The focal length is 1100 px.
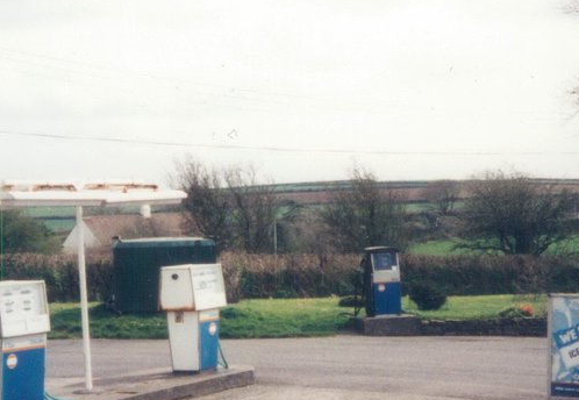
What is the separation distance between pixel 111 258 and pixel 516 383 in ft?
47.8

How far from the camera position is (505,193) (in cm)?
3974

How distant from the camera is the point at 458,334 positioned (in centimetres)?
2428

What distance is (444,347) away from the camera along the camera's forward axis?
21753 millimetres

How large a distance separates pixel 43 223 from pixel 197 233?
13846 millimetres

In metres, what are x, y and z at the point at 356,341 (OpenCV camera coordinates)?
(1.40, 2.95, 22.88)

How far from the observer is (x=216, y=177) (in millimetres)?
40150

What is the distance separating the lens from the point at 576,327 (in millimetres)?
12301

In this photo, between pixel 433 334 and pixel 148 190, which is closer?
pixel 148 190

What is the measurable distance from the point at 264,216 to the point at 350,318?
51.5ft

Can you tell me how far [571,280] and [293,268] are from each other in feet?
28.0

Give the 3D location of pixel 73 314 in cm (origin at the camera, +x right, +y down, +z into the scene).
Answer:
(-502, 267, 2577)

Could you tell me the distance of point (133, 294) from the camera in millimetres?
27216

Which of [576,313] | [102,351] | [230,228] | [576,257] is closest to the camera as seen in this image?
[576,313]

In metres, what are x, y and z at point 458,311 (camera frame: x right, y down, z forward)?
(4.03, 2.65, 26.06)

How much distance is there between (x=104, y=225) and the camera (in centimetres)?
3265

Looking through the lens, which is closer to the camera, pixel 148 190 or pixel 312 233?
pixel 148 190

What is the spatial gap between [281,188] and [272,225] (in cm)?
213

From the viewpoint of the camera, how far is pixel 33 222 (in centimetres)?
2420

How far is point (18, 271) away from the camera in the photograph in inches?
972

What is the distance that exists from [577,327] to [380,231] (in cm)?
2792

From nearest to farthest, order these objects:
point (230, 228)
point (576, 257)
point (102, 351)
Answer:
1. point (102, 351)
2. point (576, 257)
3. point (230, 228)

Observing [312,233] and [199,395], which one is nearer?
[199,395]
